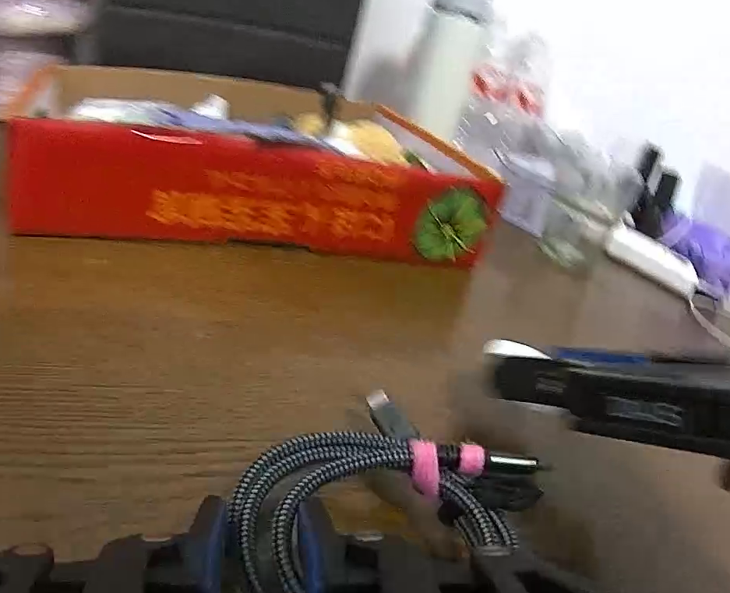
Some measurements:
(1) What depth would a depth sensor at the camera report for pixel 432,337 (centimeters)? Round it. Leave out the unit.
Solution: 32
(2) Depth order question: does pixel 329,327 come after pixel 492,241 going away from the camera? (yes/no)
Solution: no
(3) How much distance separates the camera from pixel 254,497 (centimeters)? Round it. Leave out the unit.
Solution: 15
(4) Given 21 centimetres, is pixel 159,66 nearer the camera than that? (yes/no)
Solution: no
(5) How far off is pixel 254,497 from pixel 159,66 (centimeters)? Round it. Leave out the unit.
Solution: 49
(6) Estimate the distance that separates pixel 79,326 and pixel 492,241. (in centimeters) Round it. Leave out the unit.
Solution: 38
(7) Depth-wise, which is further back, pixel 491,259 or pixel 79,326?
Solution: pixel 491,259
